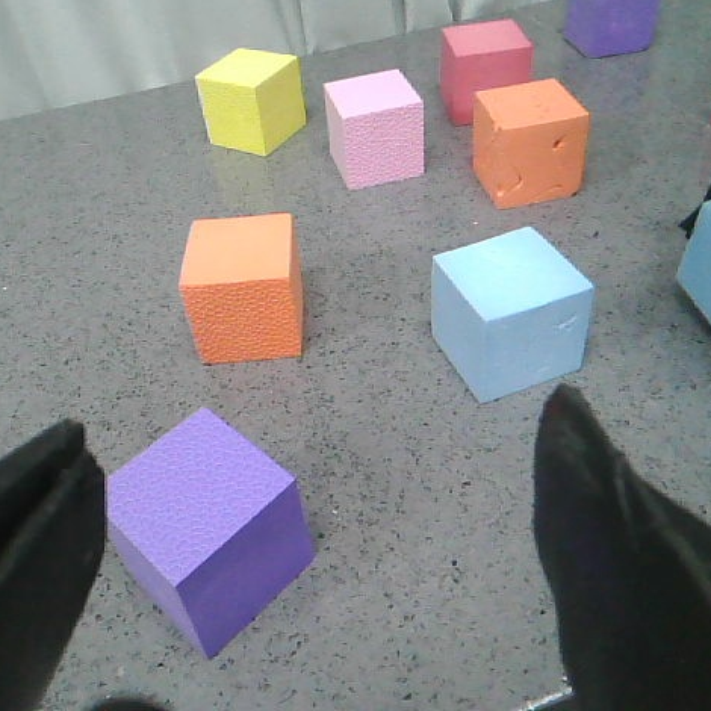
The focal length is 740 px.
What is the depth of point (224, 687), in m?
0.293
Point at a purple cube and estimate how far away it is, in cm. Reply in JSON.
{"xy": [208, 528], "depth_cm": 27.9}
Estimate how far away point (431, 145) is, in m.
0.595
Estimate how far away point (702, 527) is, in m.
0.081
